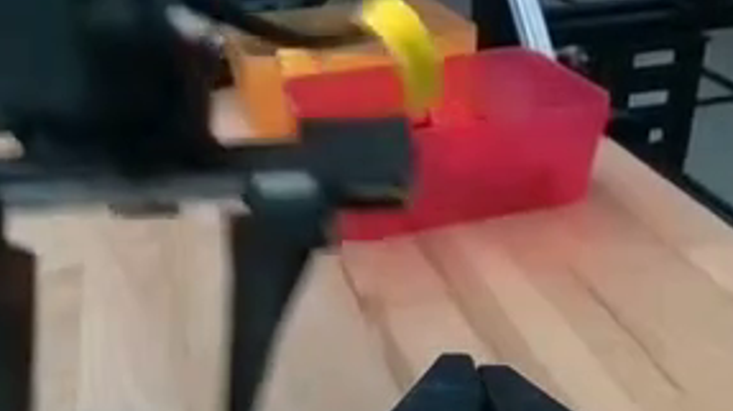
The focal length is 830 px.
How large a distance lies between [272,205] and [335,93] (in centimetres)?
32.5

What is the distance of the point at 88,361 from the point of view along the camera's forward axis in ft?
1.327

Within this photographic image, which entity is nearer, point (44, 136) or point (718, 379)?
point (44, 136)

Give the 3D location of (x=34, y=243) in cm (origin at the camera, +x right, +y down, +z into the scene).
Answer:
(-20.4, 2.4, 51.9)

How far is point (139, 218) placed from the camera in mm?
539

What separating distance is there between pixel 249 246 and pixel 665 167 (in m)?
0.410

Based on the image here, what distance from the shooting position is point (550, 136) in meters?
0.500

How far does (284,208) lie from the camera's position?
237mm

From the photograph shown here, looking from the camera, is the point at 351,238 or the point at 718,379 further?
the point at 351,238

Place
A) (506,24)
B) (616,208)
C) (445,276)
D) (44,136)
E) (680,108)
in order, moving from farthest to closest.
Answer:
(680,108) > (506,24) > (616,208) > (445,276) > (44,136)

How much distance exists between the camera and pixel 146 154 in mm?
252

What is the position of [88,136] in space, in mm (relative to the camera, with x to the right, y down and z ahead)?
(-81, -20, 247)

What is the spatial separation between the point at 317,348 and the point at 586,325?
133 mm

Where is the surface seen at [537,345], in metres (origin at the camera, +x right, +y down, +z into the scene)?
(0.082, 0.068, 0.391)

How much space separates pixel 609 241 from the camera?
0.478 meters

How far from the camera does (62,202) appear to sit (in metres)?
0.262

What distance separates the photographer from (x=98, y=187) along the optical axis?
257 millimetres

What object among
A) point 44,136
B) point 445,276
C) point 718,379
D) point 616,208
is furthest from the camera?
point 616,208

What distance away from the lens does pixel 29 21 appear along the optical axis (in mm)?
200

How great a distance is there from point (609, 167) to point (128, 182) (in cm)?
39.8

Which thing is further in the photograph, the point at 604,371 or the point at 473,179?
the point at 473,179

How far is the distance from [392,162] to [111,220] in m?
0.352

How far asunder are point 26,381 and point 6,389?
11 millimetres
